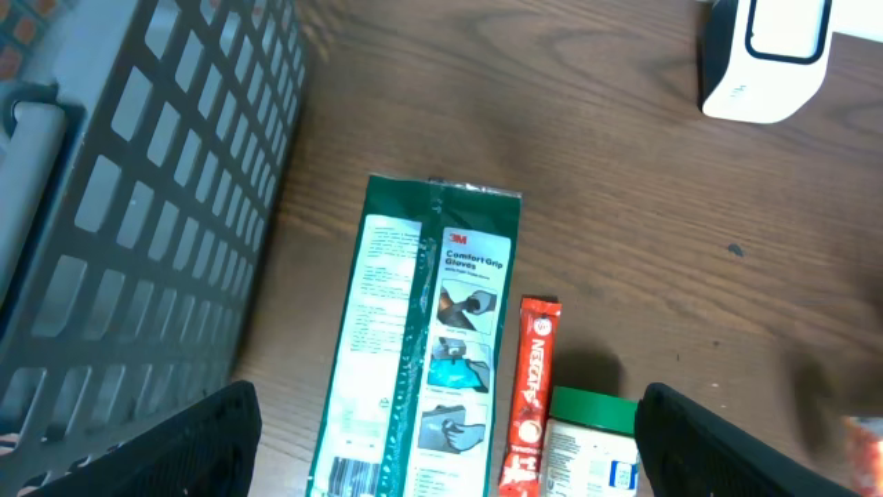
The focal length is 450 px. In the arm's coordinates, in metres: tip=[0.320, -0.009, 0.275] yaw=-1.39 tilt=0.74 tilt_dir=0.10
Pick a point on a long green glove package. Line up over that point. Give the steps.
Long green glove package: pixel (403, 446)
Spot straight below the gripper: (415, 386)
Offset right in the image ≈ -0.008 m
Offset up in the image ≈ -0.044 m
Image right, in the arm's axes = (cos(yaw), sin(yaw)) = (cos(-1.39), sin(-1.39)) = (0.180, -0.984)
Image up, in the arm's axes = (-sin(yaw), cos(yaw)) = (0.984, 0.180)
Move = offset right × image right + offset up × image up = -0.008 × (0.180, -0.984) + (-0.044) × (0.984, 0.180) = (-0.045, 0.000) m
New position = tip + move = (0.320, -0.009) + (-0.045, 0.000) = (0.275, -0.009) m
Distance to move = √((-0.045)² + 0.000²) = 0.045 m
Lined up before moving (within 0.02 m)? 0.045 ≥ 0.02, so no
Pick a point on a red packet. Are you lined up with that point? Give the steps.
Red packet: pixel (541, 311)
Spot straight below the gripper: (415, 386)
Offset right in the image ≈ 0.105 m
Offset up in the image ≈ 0.061 m
Image right, in the arm's axes = (cos(yaw), sin(yaw)) = (cos(-1.39), sin(-1.39)) = (0.180, -0.984)
Image up, in the arm's axes = (-sin(yaw), cos(yaw)) = (0.984, 0.180)
Move = offset right × image right + offset up × image up = 0.105 × (0.180, -0.984) + 0.061 × (0.984, 0.180) = (0.079, -0.092) m
New position = tip + move = (0.320, -0.009) + (0.079, -0.092) = (0.399, -0.101) m
Distance to move = √(0.079² + (-0.092)²) = 0.121 m
Lined up (within 0.02 m)? 0.121 ≥ 0.02, so no
